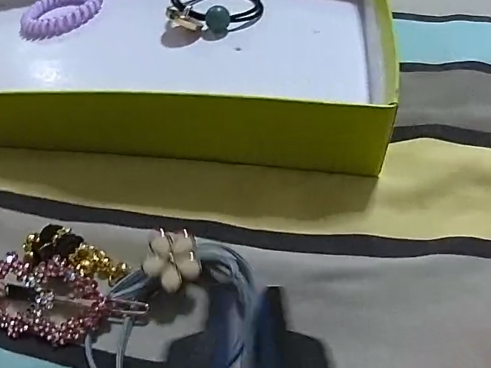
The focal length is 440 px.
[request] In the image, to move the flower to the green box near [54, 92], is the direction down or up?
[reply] Up
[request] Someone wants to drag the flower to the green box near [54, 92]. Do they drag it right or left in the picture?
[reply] Left
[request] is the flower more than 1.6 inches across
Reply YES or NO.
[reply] NO
